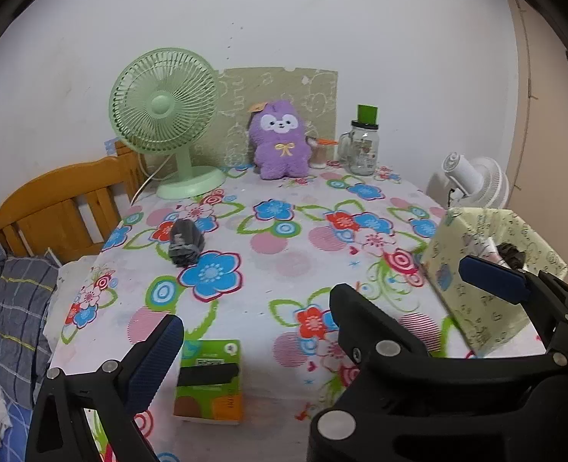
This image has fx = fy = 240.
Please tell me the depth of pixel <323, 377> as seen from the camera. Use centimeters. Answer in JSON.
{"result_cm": 17.1}
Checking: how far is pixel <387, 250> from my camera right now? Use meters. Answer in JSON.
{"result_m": 0.320}
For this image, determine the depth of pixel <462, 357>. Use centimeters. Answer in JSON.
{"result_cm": 16.7}
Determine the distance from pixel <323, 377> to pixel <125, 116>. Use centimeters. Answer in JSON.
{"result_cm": 49.3}
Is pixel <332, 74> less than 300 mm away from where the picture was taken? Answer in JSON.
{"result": false}
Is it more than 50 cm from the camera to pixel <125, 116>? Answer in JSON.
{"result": false}
